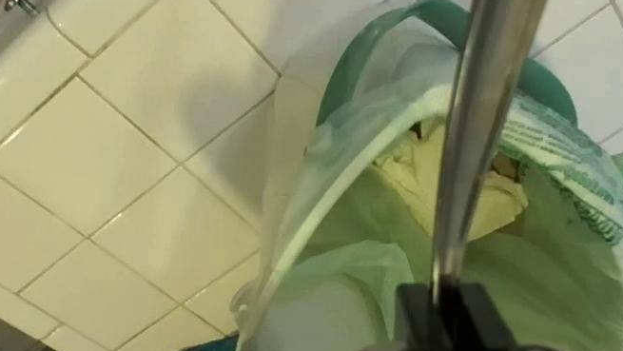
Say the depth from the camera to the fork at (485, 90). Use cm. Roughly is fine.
14 cm.
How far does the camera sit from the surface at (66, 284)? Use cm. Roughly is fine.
Close to 63 cm.
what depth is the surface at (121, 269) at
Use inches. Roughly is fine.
I'd say 25 in.
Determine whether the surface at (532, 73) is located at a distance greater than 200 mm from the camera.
yes
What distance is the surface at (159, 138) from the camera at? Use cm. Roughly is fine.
56 cm.
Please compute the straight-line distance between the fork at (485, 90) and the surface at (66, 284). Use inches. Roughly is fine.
My estimate is 22 in.
